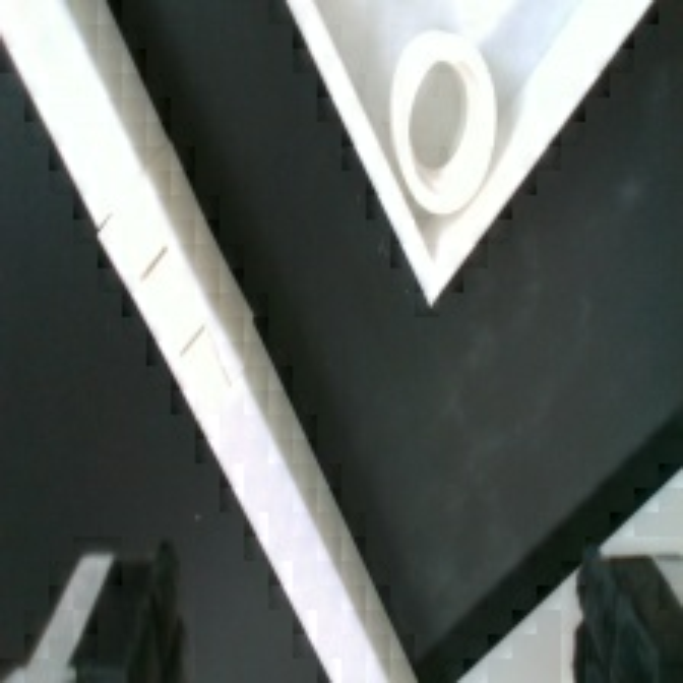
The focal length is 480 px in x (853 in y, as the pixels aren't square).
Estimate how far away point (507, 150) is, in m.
0.167
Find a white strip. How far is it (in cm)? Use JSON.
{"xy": [190, 321], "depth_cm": 17.1}
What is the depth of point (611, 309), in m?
0.208
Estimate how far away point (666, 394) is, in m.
0.219
